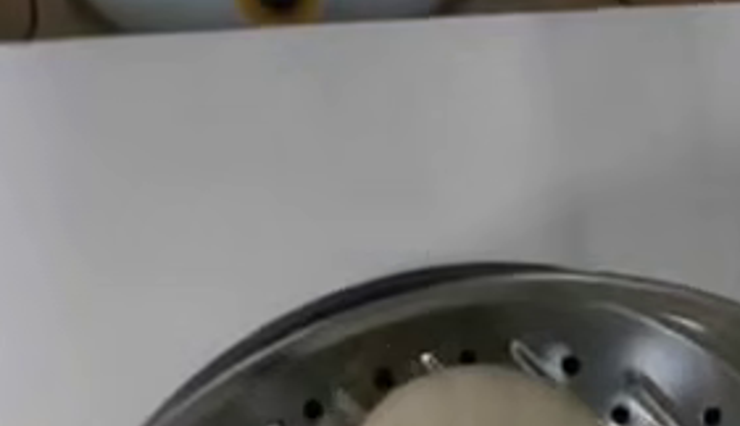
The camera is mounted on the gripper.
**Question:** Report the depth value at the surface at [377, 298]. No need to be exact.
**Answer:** Seen from the camera, the surface at [377, 298] lies at a depth of 25 cm.

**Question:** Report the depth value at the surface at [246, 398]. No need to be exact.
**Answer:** Seen from the camera, the surface at [246, 398] lies at a depth of 27 cm.

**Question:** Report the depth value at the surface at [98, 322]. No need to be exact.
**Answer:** Seen from the camera, the surface at [98, 322] lies at a depth of 41 cm.

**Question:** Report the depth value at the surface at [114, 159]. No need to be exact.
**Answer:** Seen from the camera, the surface at [114, 159] lies at a depth of 42 cm.

